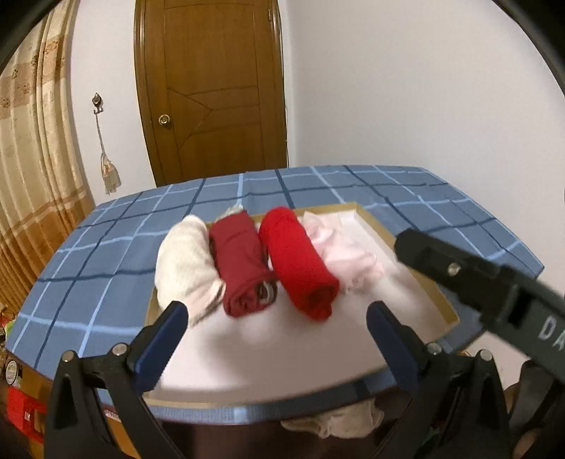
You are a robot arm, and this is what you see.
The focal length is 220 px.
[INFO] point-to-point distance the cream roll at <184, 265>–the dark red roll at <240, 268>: 0.057 meters
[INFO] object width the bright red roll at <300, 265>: 0.048 meters
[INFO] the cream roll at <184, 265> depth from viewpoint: 0.195 meters
